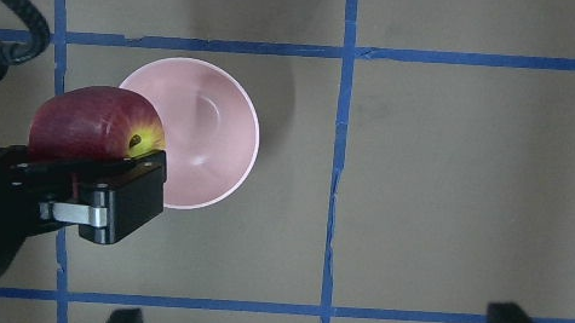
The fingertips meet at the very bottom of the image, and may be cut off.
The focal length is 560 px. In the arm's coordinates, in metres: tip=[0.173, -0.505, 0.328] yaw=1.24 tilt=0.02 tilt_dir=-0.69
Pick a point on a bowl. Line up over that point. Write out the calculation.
Bowl: pixel (203, 108)
Where the gripper would land: (289, 137)
Offset right in the picture ~ -0.074 m
Offset up in the picture ~ 0.027 m
Picture right, in the arm's axes = (cos(yaw), sin(yaw)) = (cos(1.24), sin(1.24)) = (0.325, 0.946)
Picture up, in the arm's axes = (-sin(yaw), cos(yaw)) = (-0.946, 0.325)
Move = offset right * picture right + offset up * picture up = -0.074 * (0.325, 0.946) + 0.027 * (-0.946, 0.325) = (-0.050, -0.061) m
Goal = tip + move = (0.173, -0.505) + (-0.050, -0.061) = (0.123, -0.566) m
Distance to move = sqrt((-0.050)**2 + (-0.061)**2) = 0.079 m
Lined up before the move (within 0.02 m)? 0.079 >= 0.02, so no
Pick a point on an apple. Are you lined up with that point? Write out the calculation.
Apple: pixel (91, 121)
Where the gripper would land: (289, 137)
Offset right in the picture ~ -0.105 m
Offset up in the picture ~ 0.041 m
Picture right, in the arm's axes = (cos(yaw), sin(yaw)) = (cos(1.24), sin(1.24)) = (0.325, 0.946)
Picture up, in the arm's axes = (-sin(yaw), cos(yaw)) = (-0.946, 0.325)
Move = offset right * picture right + offset up * picture up = -0.105 * (0.325, 0.946) + 0.041 * (-0.946, 0.325) = (-0.073, -0.086) m
Goal = tip + move = (0.173, -0.505) + (-0.073, -0.086) = (0.100, -0.591) m
Distance to move = sqrt((-0.073)**2 + (-0.086)**2) = 0.113 m
Lined up (within 0.02 m)? 0.113 >= 0.02, so no
